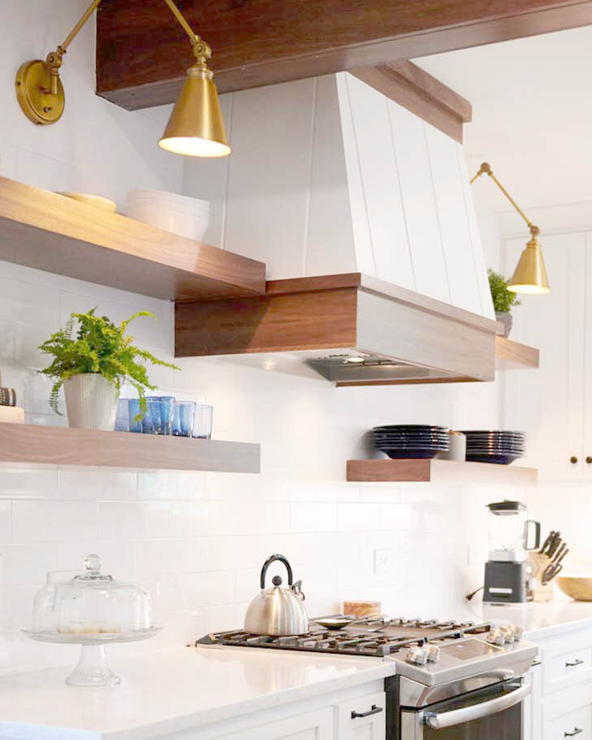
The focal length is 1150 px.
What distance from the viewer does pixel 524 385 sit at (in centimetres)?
527

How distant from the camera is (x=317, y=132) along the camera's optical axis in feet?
10.5

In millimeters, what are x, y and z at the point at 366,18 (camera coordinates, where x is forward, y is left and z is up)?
(2622, -160, 789)

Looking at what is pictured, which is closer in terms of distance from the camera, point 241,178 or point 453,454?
point 241,178

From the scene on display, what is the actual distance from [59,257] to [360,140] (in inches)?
40.1

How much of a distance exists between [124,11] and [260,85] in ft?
1.30

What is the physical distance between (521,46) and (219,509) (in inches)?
62.3

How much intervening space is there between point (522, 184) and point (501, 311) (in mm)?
723

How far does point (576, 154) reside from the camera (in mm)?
4329

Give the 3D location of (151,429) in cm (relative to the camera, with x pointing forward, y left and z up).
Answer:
(277, 35, -14)

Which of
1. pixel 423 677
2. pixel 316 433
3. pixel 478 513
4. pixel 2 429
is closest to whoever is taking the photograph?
pixel 2 429

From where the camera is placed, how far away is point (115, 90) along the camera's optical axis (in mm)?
2990

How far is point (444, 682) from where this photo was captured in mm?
2925

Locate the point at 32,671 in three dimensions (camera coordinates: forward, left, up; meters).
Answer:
(2.69, 0.61, -0.70)

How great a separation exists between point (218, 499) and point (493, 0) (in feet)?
5.26

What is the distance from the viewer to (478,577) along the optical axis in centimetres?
488

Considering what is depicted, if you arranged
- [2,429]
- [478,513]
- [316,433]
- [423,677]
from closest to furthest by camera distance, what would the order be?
1. [2,429]
2. [423,677]
3. [316,433]
4. [478,513]

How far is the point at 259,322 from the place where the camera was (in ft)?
10.3

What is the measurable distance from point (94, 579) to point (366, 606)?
154cm

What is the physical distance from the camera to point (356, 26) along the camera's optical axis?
263 centimetres

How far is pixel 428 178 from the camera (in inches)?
145

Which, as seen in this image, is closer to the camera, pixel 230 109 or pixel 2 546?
pixel 2 546

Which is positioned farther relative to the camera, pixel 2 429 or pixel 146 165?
pixel 146 165
